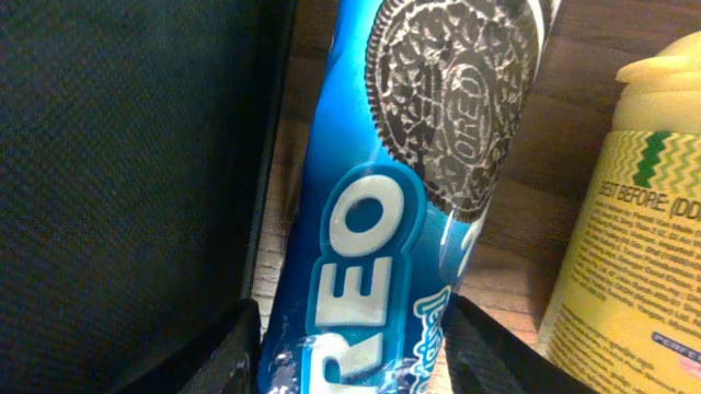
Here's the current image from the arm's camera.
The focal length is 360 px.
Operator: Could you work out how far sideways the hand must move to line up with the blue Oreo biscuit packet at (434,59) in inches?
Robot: Right: 0.7 inches
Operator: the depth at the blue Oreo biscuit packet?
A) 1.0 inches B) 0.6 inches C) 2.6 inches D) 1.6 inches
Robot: C
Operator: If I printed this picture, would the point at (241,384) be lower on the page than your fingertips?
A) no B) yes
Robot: B
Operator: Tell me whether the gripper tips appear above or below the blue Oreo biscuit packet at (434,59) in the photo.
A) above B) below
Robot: B
